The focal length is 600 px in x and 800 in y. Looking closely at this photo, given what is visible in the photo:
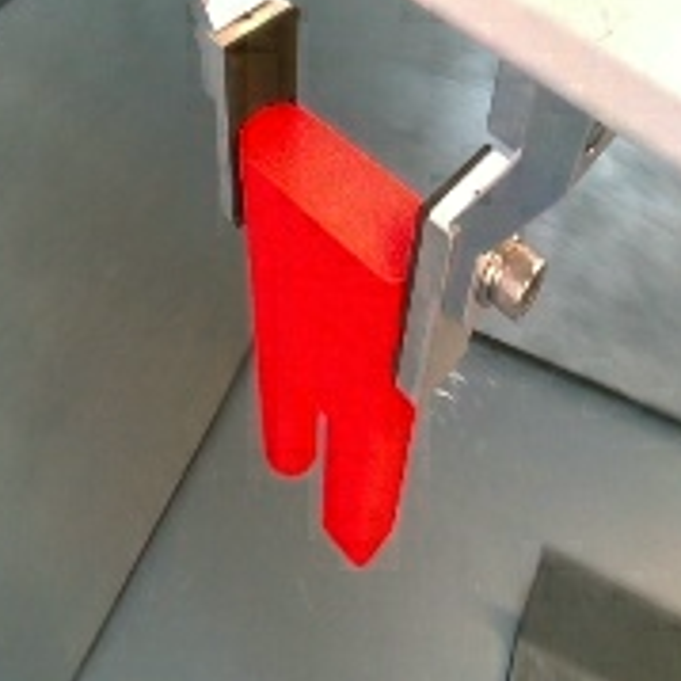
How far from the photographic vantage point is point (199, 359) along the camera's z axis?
1.242 ft

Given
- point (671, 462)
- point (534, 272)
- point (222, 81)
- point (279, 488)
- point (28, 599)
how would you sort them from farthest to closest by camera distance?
point (671, 462) > point (279, 488) > point (28, 599) > point (222, 81) > point (534, 272)

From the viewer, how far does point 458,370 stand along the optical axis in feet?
1.369

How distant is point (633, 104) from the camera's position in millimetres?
68

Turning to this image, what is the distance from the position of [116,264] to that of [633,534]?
0.330 m

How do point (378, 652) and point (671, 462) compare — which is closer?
point (378, 652)

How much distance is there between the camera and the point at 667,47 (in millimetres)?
65

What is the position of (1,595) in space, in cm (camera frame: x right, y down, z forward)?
(-16.7, 9.4, 27.5)

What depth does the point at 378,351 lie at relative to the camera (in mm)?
140

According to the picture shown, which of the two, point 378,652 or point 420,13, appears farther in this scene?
point 420,13

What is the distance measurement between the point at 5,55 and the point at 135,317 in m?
0.125

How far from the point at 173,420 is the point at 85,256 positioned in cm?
8.8

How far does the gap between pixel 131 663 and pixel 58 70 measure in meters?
0.253

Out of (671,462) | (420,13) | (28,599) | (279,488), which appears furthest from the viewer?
(420,13)

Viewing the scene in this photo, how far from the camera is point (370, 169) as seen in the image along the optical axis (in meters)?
0.145

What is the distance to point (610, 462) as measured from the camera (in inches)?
15.23

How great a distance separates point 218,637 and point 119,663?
0.178 ft

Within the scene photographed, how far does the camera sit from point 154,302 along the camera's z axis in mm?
360

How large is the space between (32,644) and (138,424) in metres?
0.105

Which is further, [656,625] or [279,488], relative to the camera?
[279,488]

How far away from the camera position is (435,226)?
0.372ft

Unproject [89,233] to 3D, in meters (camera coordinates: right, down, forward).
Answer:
(-0.144, -0.046, 0.335)

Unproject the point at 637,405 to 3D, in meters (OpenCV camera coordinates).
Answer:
(0.194, 0.032, 0.403)
